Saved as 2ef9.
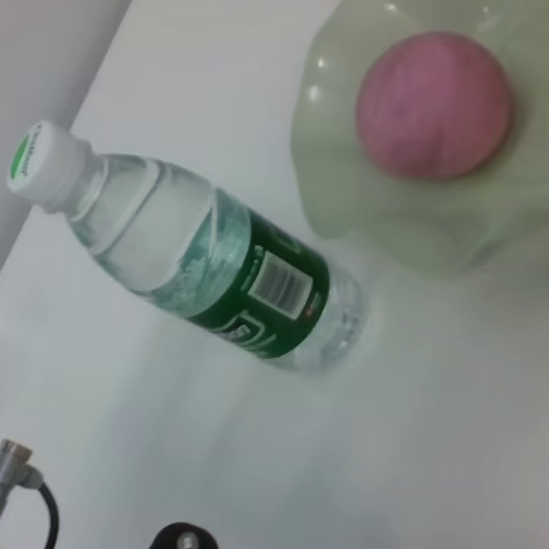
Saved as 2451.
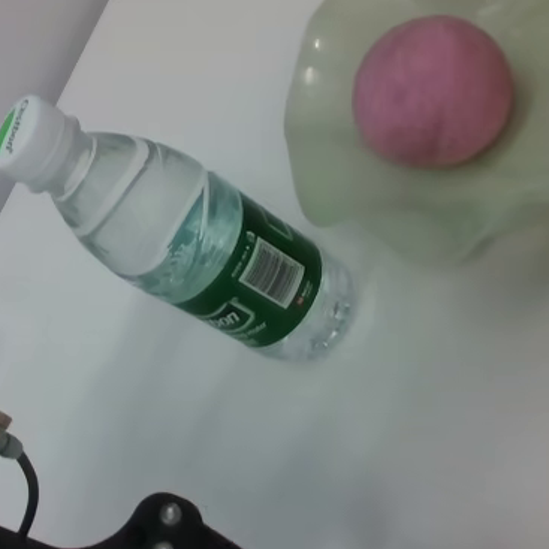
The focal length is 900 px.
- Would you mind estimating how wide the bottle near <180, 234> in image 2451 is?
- 6 cm
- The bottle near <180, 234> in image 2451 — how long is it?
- 18 cm
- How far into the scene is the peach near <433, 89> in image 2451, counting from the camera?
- 38 cm
